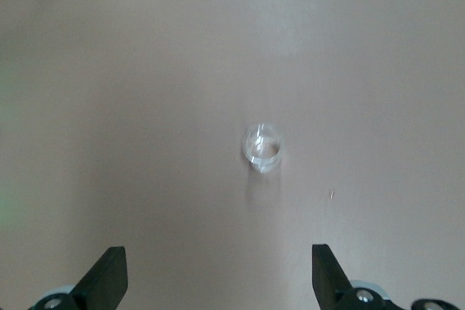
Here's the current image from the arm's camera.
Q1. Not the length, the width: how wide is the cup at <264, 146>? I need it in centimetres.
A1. 5.6

